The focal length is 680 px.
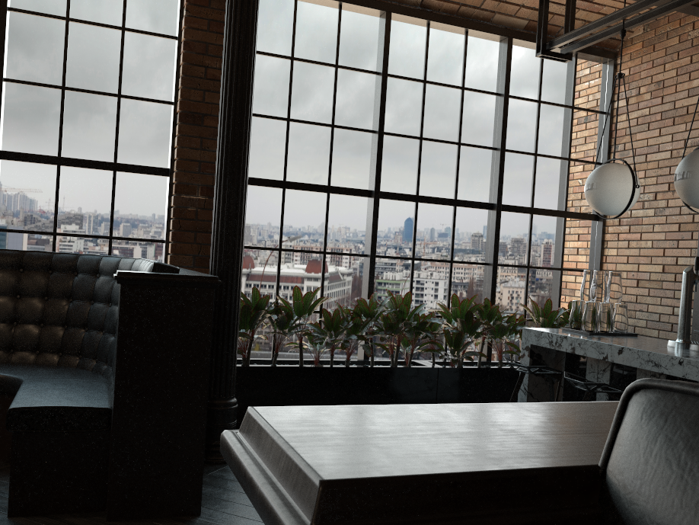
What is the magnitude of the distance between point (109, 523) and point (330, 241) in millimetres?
3157

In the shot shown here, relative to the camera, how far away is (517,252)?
6417 millimetres

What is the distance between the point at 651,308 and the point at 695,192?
2.71m

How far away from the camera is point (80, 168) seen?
5.04m

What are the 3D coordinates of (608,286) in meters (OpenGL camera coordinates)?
(1.71, -0.16, -4.47)

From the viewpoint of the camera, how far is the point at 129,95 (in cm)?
514

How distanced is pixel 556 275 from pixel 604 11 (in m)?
2.46

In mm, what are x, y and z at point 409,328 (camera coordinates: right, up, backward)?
(488, -534, -5500)

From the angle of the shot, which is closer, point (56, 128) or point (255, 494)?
point (255, 494)

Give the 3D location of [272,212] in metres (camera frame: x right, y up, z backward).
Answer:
(-0.64, 0.41, -5.57)

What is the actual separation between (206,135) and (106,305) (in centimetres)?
162

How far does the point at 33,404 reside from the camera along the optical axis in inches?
123

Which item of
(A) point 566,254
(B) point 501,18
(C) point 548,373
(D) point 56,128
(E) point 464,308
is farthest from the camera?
(A) point 566,254

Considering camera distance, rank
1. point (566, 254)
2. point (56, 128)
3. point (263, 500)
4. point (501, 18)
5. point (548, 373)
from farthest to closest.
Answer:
point (566, 254), point (501, 18), point (56, 128), point (548, 373), point (263, 500)

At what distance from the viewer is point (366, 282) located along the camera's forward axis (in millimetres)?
5836

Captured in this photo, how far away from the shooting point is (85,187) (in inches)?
199

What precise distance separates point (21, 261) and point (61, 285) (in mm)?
313

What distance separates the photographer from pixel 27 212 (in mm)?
4920

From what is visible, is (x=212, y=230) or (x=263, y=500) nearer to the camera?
(x=263, y=500)

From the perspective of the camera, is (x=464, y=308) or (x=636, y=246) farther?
(x=636, y=246)

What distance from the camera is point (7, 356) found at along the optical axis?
4.26 metres

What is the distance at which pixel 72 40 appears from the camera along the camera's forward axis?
500 centimetres

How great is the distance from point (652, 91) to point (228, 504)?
523cm
